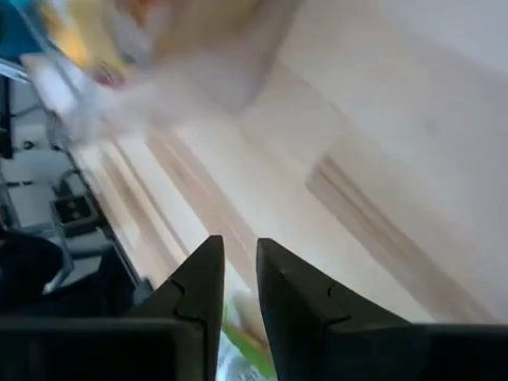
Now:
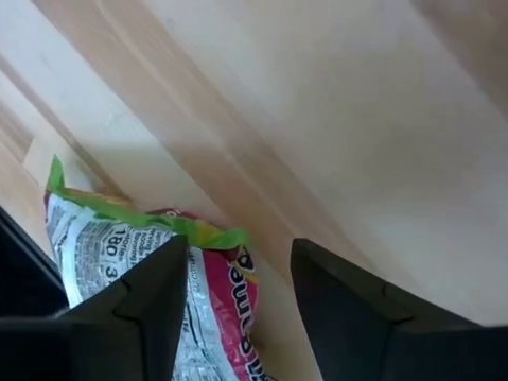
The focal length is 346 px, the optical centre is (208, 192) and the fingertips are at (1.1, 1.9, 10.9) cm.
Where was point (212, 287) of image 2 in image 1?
out of view
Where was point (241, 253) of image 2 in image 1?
out of view
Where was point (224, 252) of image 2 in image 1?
out of view
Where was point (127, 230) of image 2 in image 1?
[257, 373]
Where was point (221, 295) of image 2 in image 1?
out of view
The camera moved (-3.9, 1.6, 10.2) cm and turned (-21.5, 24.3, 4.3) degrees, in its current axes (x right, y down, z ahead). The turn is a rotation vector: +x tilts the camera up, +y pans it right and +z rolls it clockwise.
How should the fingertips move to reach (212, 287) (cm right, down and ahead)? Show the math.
Same point in image 1: out of view, so can't triangulate
Depth ≈ 11.2 cm
Right of the camera = (x − centre x) × depth ÷ focal length = (212 − 208) × 11.2 ÷ 346 = 0.1 cm
Down from the camera = (y − centre y) × depth ÷ focal length = (287 − 192) × 11.2 ÷ 346 = 3.1 cm
Offset = (right, down, depth) − fingertips = (0.1, 3.1, 11.2) − (1.1, 1.9, 10.9) = (-1.0, 1.2, 0.3) cm
If I closed now, would that point be between the fingertips? maybe
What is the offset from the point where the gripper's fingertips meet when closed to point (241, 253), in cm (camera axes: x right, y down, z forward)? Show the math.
Same point in image 1: out of view, so can't triangulate
Depth ≈ 11.8 cm
Right of the camera = (x − centre x) × depth ÷ focal length = (241 − 208) × 11.8 ÷ 346 = 1.1 cm
Down from the camera = (y − centre y) × depth ÷ focal length = (253 − 192) × 11.8 ÷ 346 = 2.1 cm
Offset = (right, down, depth) − fingertips = (1.1, 2.1, 11.8) − (1.1, 1.9, 10.9) = (0.0, 0.2, 0.9) cm
If I closed now, would that point be between the fingertips? maybe
